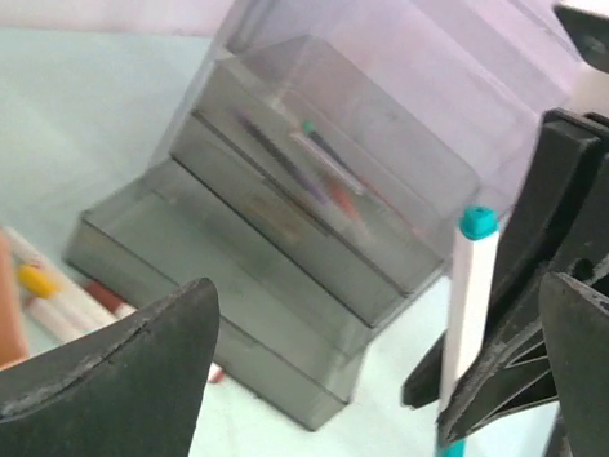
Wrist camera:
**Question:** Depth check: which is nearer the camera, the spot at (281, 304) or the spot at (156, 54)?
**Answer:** spot at (281, 304)

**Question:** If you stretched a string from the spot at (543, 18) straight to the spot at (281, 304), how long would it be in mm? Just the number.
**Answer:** 352

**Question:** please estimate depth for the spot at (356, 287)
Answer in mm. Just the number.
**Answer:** 476

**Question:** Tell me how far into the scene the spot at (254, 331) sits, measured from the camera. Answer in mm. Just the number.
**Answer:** 497

